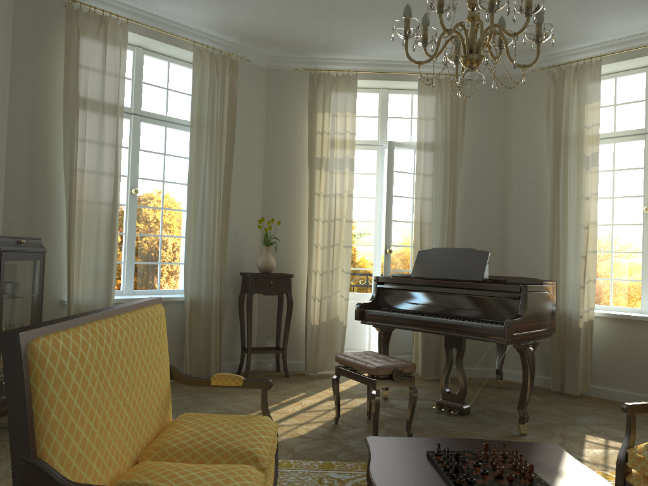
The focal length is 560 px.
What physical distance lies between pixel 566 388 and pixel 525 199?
2073mm

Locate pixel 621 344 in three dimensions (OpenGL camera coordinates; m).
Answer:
(2.94, -1.01, -5.55)

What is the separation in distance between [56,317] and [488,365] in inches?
180

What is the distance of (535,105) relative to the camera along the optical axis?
6.28 meters

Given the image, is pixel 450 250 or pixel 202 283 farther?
pixel 202 283

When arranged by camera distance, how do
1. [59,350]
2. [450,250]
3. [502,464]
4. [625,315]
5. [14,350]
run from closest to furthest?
[14,350] < [59,350] < [502,464] < [450,250] < [625,315]

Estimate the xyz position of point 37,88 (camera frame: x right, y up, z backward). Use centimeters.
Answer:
(-244, 131, -478)

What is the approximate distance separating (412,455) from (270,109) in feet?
16.2

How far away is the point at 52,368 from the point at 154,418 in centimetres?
91

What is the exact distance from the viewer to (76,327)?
1778 millimetres

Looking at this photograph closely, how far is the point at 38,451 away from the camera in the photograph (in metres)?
1.48

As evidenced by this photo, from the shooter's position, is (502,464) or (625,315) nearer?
(502,464)

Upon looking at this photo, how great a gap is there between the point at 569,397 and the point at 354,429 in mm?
2615

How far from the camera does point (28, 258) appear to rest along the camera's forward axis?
398cm

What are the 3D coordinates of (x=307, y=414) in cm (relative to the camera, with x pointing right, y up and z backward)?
(-14, -143, -467)

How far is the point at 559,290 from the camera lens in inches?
231

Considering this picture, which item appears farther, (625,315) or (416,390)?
(625,315)

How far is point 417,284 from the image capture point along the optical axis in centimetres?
495

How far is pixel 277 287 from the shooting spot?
6.05m

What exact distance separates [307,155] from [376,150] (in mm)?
897

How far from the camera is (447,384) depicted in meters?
5.02

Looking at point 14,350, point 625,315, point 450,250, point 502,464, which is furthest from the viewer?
point 625,315

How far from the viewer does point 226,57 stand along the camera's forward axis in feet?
19.3
